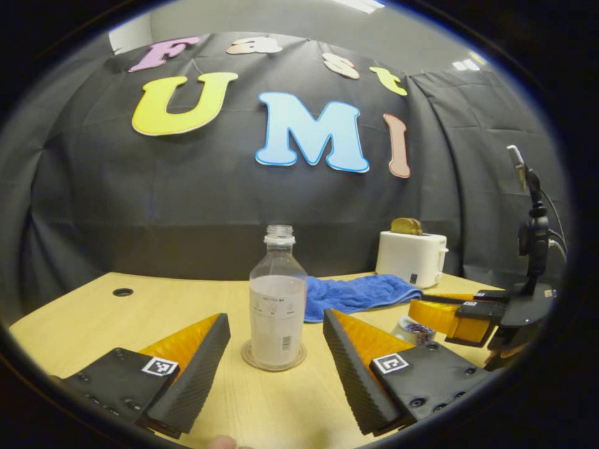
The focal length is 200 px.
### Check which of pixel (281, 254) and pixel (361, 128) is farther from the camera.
pixel (361, 128)

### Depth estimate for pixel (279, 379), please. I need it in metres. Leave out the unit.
0.174

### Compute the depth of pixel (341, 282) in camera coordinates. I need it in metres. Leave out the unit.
0.508

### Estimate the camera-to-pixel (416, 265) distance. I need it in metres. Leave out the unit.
0.506

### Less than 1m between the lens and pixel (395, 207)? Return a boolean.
true

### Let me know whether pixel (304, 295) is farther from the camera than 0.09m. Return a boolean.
true

